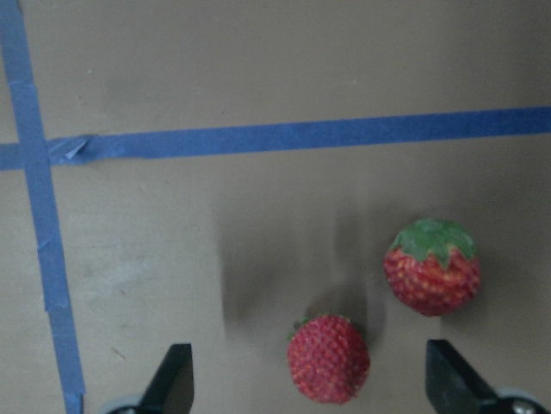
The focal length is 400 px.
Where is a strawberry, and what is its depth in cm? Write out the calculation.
Pixel: (431, 262)
Edge pixels: (412, 224), (454, 310)
Apparent span = √((454 − 412)² + (310 − 224)²) = 96 px
Actual span ≈ 3.2 cm
Distance = focal length × actual span ÷ apparent span = 400 × 3.2 ÷ 96 = 13.3 cm
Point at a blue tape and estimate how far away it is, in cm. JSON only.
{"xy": [33, 148], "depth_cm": 15.1}
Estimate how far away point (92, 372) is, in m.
0.167
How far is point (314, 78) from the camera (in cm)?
14.7
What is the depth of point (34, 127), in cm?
15.0
